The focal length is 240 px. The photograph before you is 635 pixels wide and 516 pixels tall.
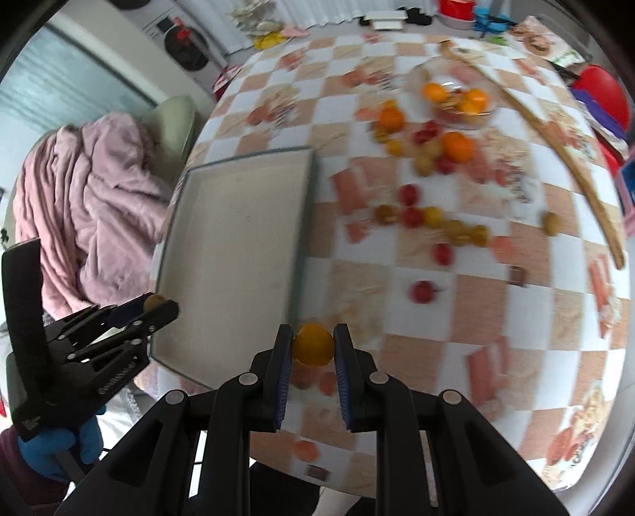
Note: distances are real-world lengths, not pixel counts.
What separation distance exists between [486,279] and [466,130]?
0.195 m

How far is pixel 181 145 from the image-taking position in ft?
2.221

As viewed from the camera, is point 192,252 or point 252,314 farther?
point 192,252

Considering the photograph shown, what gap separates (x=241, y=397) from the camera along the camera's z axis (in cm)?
6.7

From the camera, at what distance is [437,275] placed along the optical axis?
8.52 inches

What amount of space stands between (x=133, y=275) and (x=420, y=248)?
0.717 metres

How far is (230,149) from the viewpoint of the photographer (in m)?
0.356

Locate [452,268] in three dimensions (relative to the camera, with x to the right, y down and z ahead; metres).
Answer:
(0.138, -0.002, 0.212)

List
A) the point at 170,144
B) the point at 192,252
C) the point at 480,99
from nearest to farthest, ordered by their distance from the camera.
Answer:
the point at 480,99 < the point at 192,252 < the point at 170,144

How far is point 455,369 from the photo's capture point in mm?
190

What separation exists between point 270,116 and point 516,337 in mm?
459

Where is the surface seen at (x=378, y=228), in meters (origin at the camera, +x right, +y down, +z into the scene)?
(0.070, -0.045, 0.247)

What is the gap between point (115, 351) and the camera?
112 millimetres

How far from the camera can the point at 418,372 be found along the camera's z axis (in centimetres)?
20.3

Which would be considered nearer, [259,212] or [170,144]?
[259,212]

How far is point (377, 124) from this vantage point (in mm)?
274

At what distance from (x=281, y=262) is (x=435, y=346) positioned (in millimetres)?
184
